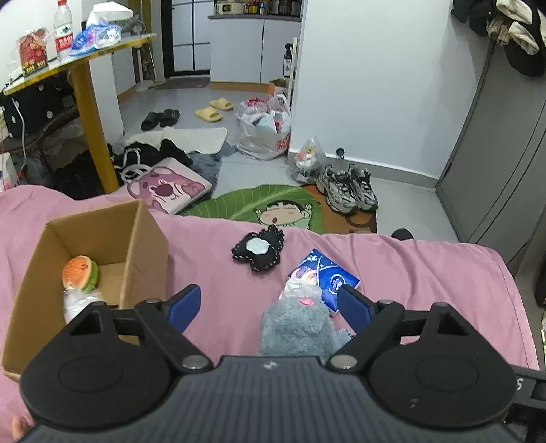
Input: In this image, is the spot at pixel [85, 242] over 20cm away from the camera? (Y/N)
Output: Y.
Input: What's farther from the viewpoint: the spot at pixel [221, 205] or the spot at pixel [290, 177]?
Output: The spot at pixel [290, 177].
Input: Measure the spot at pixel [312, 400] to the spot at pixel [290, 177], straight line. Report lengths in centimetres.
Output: 121.6cm.
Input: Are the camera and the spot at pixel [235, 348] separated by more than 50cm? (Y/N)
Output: N.
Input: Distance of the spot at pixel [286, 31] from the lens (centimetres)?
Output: 169.8cm.
